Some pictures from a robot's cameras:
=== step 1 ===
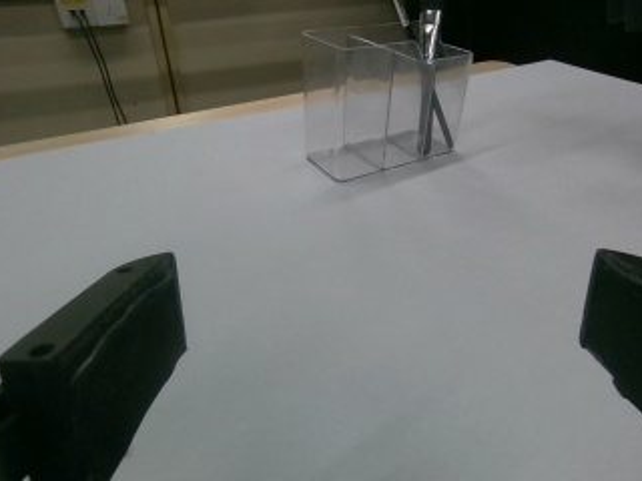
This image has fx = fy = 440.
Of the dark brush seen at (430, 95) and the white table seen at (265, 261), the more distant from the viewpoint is the dark brush.
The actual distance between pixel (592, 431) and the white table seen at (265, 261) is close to 18.4 cm.
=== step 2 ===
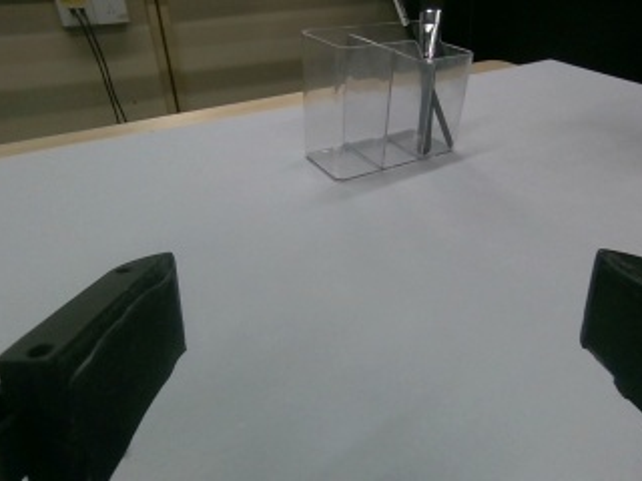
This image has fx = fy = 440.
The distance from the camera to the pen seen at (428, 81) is 32.9 cm.
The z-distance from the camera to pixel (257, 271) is 25.7 cm.
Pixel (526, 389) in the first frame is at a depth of 19.0 cm.
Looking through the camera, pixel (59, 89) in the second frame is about 127.1 cm away.
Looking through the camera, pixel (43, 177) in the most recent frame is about 34.8 cm away.
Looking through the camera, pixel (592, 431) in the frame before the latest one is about 17.4 cm away.
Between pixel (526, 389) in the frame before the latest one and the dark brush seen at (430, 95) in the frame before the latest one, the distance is 23.3 cm.
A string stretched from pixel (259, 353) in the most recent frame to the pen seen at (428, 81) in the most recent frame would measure 24.0 cm.
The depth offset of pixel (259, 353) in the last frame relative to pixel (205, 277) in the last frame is -4.4 cm.
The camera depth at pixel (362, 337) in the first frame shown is 21.6 cm.
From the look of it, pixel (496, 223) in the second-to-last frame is 29.7 cm from the camera.
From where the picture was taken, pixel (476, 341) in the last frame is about 21.3 cm away.
